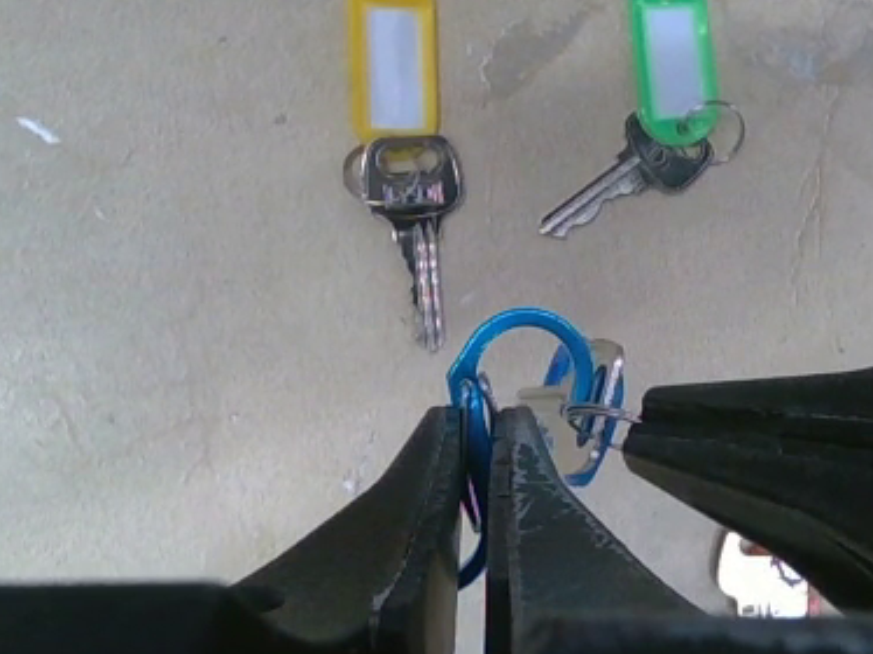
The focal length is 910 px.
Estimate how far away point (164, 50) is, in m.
0.212
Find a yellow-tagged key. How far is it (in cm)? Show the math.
Position in the image: (393, 10)
Opposite edges: (350, 53), (434, 50)
Size in pixels = √((434 - 350)² + (53 - 50)²) = 84 px
True size ≈ 2.1 cm
Distance from the camera = focal length · true size / size in pixels = 910 · 2.1 / 84 = 22.8 cm
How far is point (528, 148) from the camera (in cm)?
23.6
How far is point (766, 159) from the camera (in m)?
0.255
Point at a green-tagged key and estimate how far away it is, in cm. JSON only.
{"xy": [673, 64], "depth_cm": 24.5}
